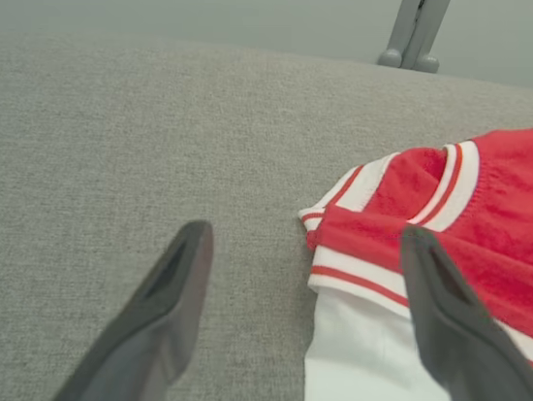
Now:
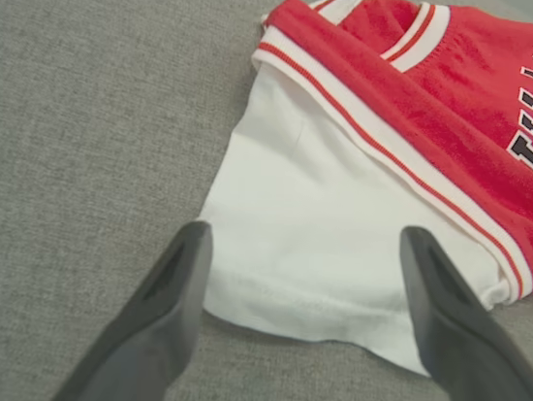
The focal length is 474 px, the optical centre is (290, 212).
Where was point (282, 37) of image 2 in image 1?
[332, 254]
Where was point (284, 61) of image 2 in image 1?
[340, 279]
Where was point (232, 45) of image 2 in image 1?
[278, 253]
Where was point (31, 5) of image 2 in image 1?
[84, 280]
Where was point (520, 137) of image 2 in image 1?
out of view
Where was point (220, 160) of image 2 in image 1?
[301, 395]
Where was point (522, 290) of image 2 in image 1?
out of view
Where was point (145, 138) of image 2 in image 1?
[223, 396]
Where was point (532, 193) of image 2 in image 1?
out of view
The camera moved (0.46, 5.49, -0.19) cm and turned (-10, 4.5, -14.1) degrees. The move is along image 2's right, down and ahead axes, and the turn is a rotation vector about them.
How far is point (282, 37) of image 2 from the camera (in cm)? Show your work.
In image 1: (332, 254)
Lens distortion: small
Without the rotation = (332, 254) rotated by (10, -4.5, 14.1) degrees = (294, 176)
Disparity in y = 176 - 37 = 139 px
Pixels from centre = 176 - 212 = -36 px
Depth = (focal length * move down - pixels from centre * move ahead) / disparity = (474 * 5.49 - (-36) * (-0.19)) / 139 = (2602.26 - 6.84) / 139 = 2595.42 / 139 = 18.7 cm
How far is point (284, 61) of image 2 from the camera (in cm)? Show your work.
In image 1: (340, 279)
Lens distortion: small
Without the rotation = (340, 279) rotated by (10, -4.5, 14.1) degrees = (295, 202)
Disparity in y = 202 - 61 = 141 px
Pixels from centre = 202 - 212 = -10 px
Depth = (focal length * move down - pixels from centre * move ahead) / disparity = (474 * 5.49 - (-10) * (-0.19)) / 141 = (2602.26 - 1.9) / 141 = 2600.36 / 141 = 18.4 cm
